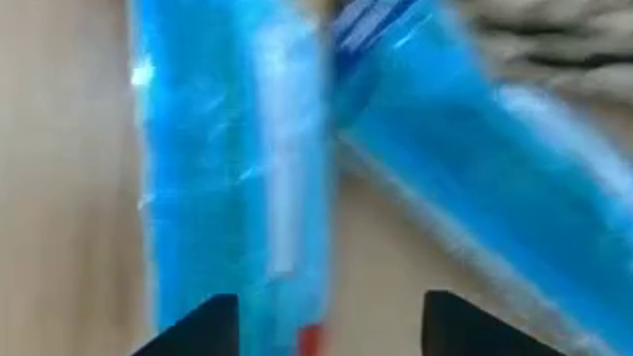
Operator: Which lies at a shorter distance from the camera: the point at (x=511, y=328) or the blue bar seen at (x=234, y=145)?
(A) the point at (x=511, y=328)
(B) the blue bar seen at (x=234, y=145)
Robot: A
Operator: depth of the point at (x=617, y=270)
(A) 134 millimeters
(B) 76 millimeters
Robot: A
Operator: The point at (x=113, y=21) is how far from the blue bar seen at (x=234, y=145)?
(A) 44 millimeters
(B) 31 millimeters
Robot: A
Operator: Distance from the point at (x=593, y=238) to the point at (x=599, y=254)? No need to be exact.
Robot: 4 millimeters.
Operator: How far do you reckon the point at (x=9, y=41) is from the point at (x=617, y=270)?
(A) 286 millimeters
(B) 66 millimeters
(C) 596 millimeters
(D) 137 millimeters
Robot: D
Operator: How far off is the point at (x=9, y=41) from whoever took this picture?
(A) 93 millimeters
(B) 209 millimeters
(C) 314 millimeters
(D) 139 millimeters
Robot: D
Operator: How far does the camera sit from the point at (x=593, y=238)?
(A) 63 millimeters
(B) 280 millimeters
(C) 30 millimeters
(D) 132 millimeters
Robot: D
